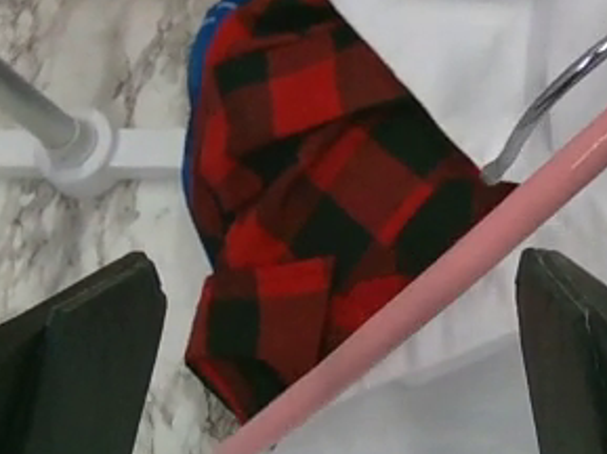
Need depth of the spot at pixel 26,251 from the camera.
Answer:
approx. 22.5 in
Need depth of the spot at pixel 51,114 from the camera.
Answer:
approx. 20.3 in
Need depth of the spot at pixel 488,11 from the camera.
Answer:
approx. 15.0 in
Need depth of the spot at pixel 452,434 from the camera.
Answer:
approx. 14.5 in
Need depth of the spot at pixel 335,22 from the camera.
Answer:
approx. 16.0 in
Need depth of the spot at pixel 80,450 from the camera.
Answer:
approx. 4.5 in
